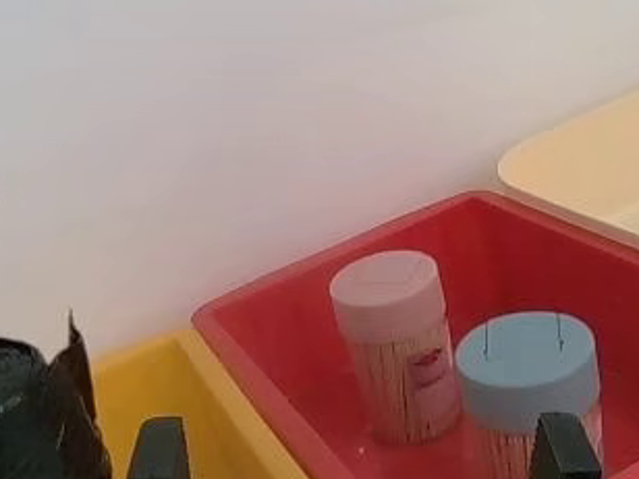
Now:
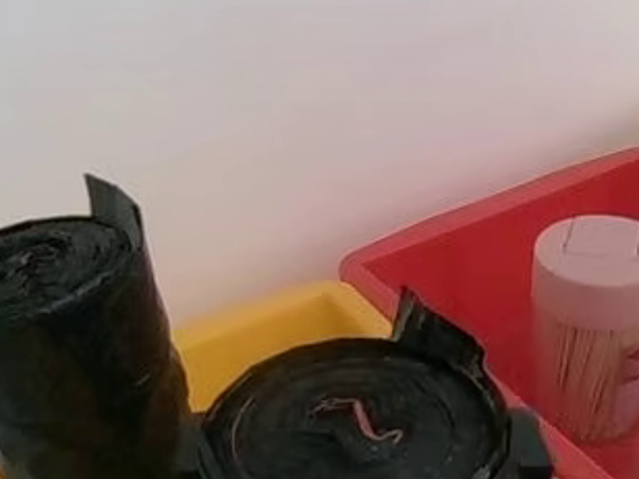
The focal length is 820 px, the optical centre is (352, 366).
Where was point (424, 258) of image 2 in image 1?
[267, 303]
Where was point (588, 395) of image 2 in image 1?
[396, 403]
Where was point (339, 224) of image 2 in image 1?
[204, 283]
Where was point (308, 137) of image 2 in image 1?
[162, 213]
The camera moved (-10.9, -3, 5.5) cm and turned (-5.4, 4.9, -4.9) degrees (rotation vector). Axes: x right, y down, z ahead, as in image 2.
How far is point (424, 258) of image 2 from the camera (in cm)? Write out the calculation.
In image 1: (267, 303)
Lens distortion: small
With the camera's turn undone = (267, 303) rotated by (5.4, -4.9, 4.9) degrees = (203, 213)
Shift in x = 203 - 424 = -221 px
Pixels from centre = 203 - 352 = -149 px
Depth = (focal length * move right - pixels from centre * move ahead) / shift = (820 * (-10.9) - (-149) * 5.5) / (-221) = (-8938 - (-819.5)) / (-221) = -8118.5 / (-221) = 36.7 cm
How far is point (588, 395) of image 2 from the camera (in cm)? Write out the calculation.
In image 1: (396, 403)
Lens distortion: small
With the camera's turn undone = (396, 403) rotated by (5.4, -4.9, 4.9) degrees = (326, 326)
Shift in x = 326 - 588 = -262 px
Pixels from centre = 326 - 352 = -26 px
Depth = (focal length * move right - pixels from centre * move ahead) / shift = (820 * (-10.9) - (-26) * 5.5) / (-262) = (-8938 - (-143)) / (-262) = -8795 / (-262) = 33.6 cm
